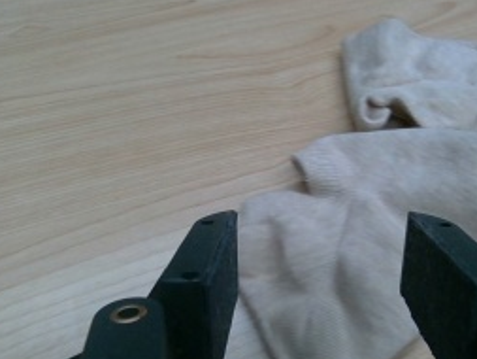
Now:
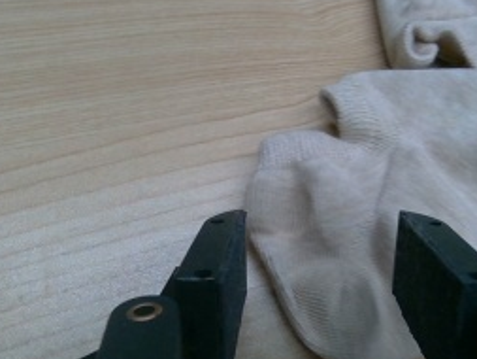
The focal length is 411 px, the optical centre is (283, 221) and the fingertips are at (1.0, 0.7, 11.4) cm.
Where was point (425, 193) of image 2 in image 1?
[377, 236]
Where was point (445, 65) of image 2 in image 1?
[399, 123]
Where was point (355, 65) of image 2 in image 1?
[327, 127]
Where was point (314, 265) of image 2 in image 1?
[287, 300]
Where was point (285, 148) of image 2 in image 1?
[261, 207]
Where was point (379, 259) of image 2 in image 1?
[340, 293]
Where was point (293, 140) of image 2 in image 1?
[267, 200]
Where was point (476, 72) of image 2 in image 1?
[418, 131]
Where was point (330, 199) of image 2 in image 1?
[299, 246]
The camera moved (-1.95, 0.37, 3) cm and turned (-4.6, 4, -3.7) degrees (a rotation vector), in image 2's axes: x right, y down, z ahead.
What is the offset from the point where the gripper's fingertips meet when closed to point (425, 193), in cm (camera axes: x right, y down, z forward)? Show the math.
In image 1: (377, 236)
Lens distortion: small
Corrected for the turn = (377, 236) rotated by (4.6, -4, 3.7) degrees = (347, 208)
Disparity in x = 347 - 425 = -78 px
Pixels from centre = 347 - 283 = 64 px
Depth = (focal length × move right - pixels from centre × move ahead) / disparity = (411 × (-1.95) - 64 × 3) / (-78) = (-801.45 - 192) / (-78) = -993.45 / (-78) = 12.7 cm
Right of the camera = (x - centre x) × depth / focal length = (425 - 283) × 12.7 / 411 = 4.4 cm
Down from the camera = (y - centre y) × depth / focal length = (193 - 221) × 12.7 / 411 = -0.9 cm
Offset = (right, down, depth) - fingertips = (4.4, -0.9, 12.7) - (1.0, 0.7, 11.4) = (3.4, -1.6, 1.3) cm
Between the fingers? no
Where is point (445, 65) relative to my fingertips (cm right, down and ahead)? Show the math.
In image 1: (399, 123)
Lens distortion: small
Corrected for the turn = (399, 123) rotated by (4.6, -4, 3.7) degrees = (378, 96)
Disparity in x = 378 - 445 = -67 px
Pixels from centre = 378 - 283 = 95 px
Depth = (focal length × move right - pixels from centre × move ahead) / disparity = (411 × (-1.95) - 95 × 3) / (-67) = (-801.45 - 285) / (-67) = -1086.45 / (-67) = 16.2 cm
Right of the camera = (x - centre x) × depth / focal length = (445 - 283) × 16.2 / 411 = 6.4 cm
Down from the camera = (y - centre y) × depth / focal length = (65 - 221) × 16.2 / 411 = -6.1 cm
Offset = (right, down, depth) - fingertips = (6.4, -6.1, 16.2) - (1.0, 0.7, 11.4) = (5.4, -6.8, 4.8) cm
Between the fingers? no
